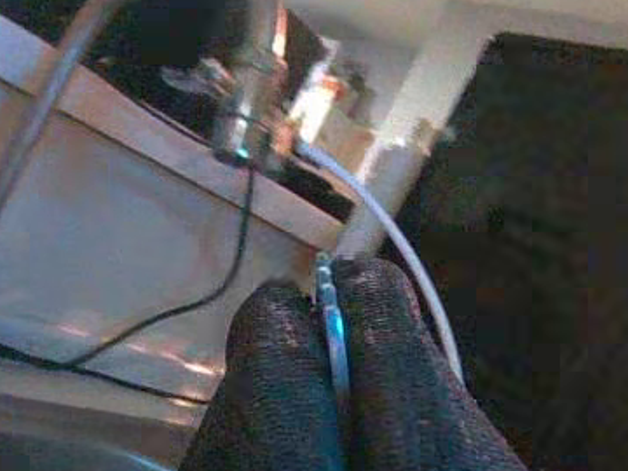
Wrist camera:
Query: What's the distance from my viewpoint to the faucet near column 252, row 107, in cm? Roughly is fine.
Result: 33 centimeters
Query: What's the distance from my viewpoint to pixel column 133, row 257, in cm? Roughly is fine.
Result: 57 centimeters
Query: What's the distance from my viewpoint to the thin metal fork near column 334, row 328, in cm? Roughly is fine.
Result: 8 centimeters
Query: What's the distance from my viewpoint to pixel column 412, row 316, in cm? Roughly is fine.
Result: 8 centimeters
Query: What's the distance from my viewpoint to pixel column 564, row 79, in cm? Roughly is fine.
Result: 56 centimeters
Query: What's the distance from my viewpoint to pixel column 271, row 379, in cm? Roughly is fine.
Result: 7 centimeters
